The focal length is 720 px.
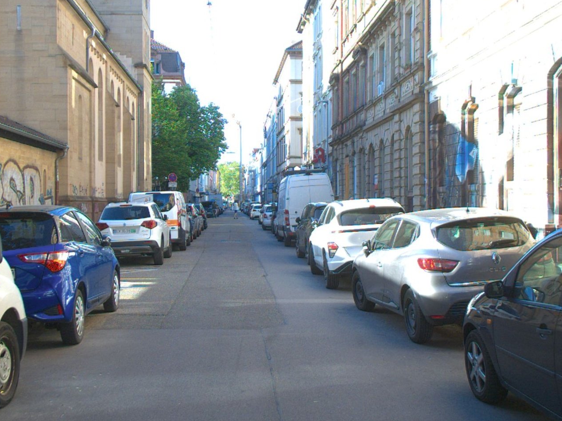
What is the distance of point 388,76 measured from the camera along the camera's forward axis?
2761 centimetres

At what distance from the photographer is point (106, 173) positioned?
36.6 meters

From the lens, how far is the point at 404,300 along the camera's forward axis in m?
8.73

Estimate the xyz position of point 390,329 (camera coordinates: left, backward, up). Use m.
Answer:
(-1.37, -9.10, -1.43)

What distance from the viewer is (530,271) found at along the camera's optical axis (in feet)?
16.7

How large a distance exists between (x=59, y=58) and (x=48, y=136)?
3281 mm

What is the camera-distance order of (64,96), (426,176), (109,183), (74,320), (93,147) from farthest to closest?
(109,183)
(93,147)
(64,96)
(426,176)
(74,320)

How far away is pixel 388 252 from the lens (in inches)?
376

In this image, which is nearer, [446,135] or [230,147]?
[446,135]

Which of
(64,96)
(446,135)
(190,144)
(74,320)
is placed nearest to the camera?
(74,320)

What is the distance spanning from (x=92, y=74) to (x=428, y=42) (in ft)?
58.6

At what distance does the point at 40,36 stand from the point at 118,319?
19387 millimetres

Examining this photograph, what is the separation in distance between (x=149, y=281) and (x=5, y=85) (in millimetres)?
14953

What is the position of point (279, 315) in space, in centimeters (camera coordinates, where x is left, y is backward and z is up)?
(2, -1002, -139)

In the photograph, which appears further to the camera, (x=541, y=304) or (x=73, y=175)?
(x=73, y=175)

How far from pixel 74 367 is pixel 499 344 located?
148 inches

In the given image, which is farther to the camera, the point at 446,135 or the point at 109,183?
the point at 109,183

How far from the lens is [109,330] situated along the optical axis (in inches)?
333

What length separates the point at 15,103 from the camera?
2589 centimetres

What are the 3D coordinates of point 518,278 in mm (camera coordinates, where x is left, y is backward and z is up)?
(-1707, -5240, -466)

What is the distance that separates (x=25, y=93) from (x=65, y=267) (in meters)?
20.3

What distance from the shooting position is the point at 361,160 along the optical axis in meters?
33.6

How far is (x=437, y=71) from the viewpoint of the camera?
68.9 feet
